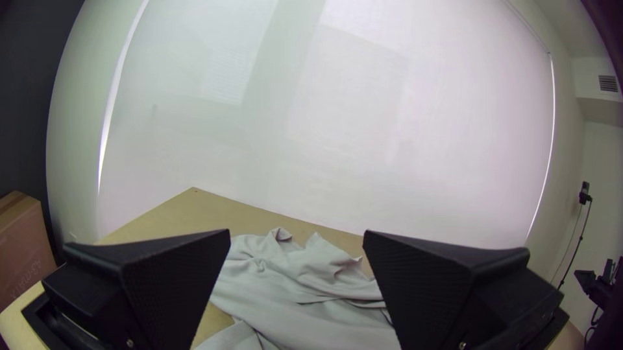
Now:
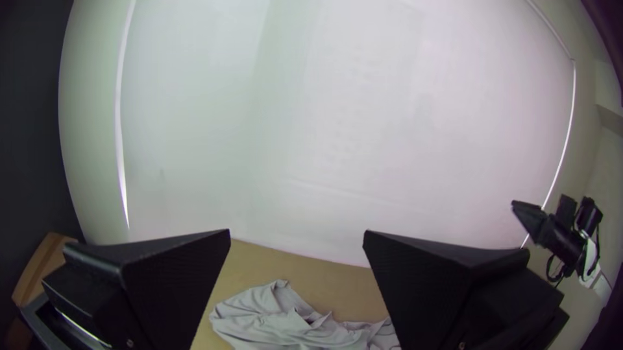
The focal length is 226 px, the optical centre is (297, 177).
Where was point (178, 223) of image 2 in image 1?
[158, 179]
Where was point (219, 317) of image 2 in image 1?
hidden
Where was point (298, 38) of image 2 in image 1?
out of view
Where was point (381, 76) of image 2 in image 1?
[386, 33]
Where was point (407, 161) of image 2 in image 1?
[415, 111]
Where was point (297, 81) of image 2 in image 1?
[312, 28]
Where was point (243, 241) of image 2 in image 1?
[235, 200]
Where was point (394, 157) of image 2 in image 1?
[403, 104]
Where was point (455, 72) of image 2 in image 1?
[447, 40]
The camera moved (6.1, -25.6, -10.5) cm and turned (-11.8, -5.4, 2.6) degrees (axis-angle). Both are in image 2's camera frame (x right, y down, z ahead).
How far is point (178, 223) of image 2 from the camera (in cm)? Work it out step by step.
In image 1: (158, 179)
Lens distortion: too large to triangulate
Depth ≈ 69.3 cm
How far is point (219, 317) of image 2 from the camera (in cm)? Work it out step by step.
In image 1: hidden, so can't triangulate
Depth ≈ 42.0 cm
